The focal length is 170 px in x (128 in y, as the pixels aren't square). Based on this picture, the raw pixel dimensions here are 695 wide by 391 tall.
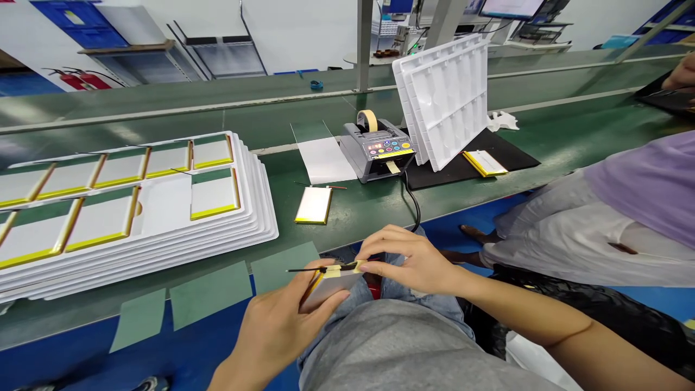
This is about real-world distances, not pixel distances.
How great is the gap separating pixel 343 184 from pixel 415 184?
188mm

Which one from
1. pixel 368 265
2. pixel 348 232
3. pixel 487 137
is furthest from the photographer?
pixel 487 137

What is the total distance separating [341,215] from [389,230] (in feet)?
0.607

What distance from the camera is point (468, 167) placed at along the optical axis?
48.3cm

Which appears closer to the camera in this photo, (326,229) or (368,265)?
(368,265)

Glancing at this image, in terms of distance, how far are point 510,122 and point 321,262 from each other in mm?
908

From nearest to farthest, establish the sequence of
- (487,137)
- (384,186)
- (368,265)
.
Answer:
(368,265), (384,186), (487,137)

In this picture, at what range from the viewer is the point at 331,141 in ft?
1.840

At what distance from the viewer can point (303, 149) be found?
1.734 feet

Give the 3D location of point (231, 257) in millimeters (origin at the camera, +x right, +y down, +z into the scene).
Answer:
(-243, 163, 334)

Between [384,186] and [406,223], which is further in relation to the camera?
[384,186]

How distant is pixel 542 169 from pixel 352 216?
607mm

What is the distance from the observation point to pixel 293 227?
369 mm

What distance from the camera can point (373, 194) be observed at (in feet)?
1.429

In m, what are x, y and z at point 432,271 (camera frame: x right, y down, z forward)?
(0.080, 0.106, 0.176)

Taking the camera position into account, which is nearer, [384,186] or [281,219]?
[281,219]

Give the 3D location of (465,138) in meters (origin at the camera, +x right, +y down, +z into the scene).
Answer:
(0.343, -0.231, 0.531)

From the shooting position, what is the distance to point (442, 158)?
0.463 metres

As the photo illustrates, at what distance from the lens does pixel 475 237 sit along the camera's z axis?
3.629 ft

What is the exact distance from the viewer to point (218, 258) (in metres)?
0.332

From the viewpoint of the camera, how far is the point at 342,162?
0.485 m

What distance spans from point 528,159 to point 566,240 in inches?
12.91

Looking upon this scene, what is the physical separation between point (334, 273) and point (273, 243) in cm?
22.8
